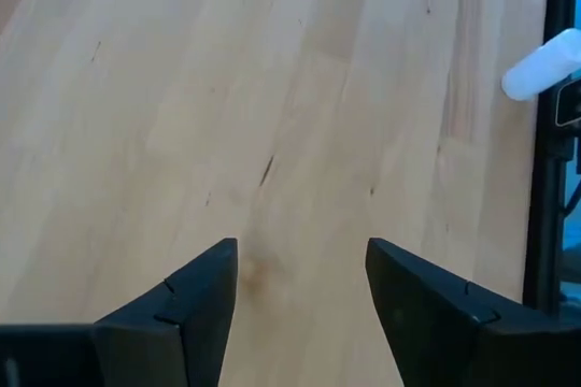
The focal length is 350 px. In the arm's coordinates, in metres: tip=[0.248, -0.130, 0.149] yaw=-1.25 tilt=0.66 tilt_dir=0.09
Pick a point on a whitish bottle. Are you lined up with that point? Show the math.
Whitish bottle: pixel (552, 62)
Going straight down, the gripper lands at: (246, 282)
Error right in the picture ≈ 0.243 m
Error up in the picture ≈ 0.172 m
Picture right, in the arm's axes = (cos(yaw), sin(yaw)) = (cos(-1.25), sin(-1.25)) = (0.315, -0.949)
Picture up, in the arm's axes = (-sin(yaw), cos(yaw)) = (0.949, 0.315)
Move = error right × picture right + error up × picture up = 0.243 × (0.315, -0.949) + 0.172 × (0.949, 0.315) = (0.240, -0.176) m
Target = tip + move = (0.248, -0.130) + (0.240, -0.176) = (0.488, -0.306) m
Distance to move = √(0.240² + (-0.176)²) = 0.298 m
Lined up (within 0.02 m)? 0.298 ≥ 0.02, so no
